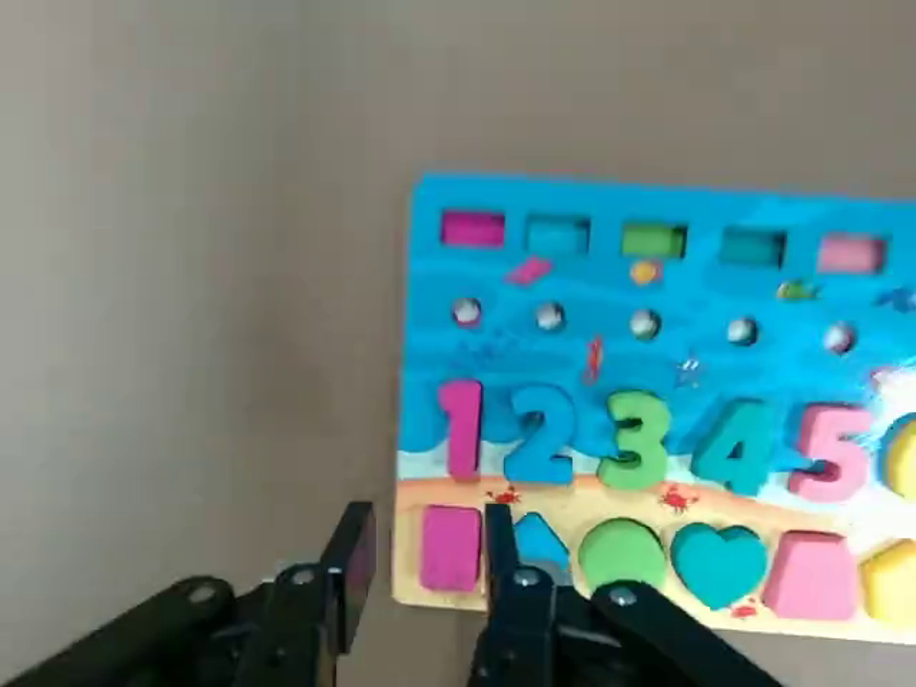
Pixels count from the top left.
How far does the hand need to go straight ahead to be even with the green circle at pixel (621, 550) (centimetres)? 5.9 cm
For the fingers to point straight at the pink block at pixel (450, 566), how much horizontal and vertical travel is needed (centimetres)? Right: 0.3 cm / down: 4.3 cm
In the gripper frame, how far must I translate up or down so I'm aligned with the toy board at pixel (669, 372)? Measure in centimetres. Up: 3.5 cm
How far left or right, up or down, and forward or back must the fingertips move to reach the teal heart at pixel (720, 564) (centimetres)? Right: 10.9 cm / down: 4.0 cm / forward: 5.7 cm
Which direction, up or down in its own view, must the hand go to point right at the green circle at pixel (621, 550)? Down
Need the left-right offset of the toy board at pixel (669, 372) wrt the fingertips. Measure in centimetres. Right: 8.8 cm
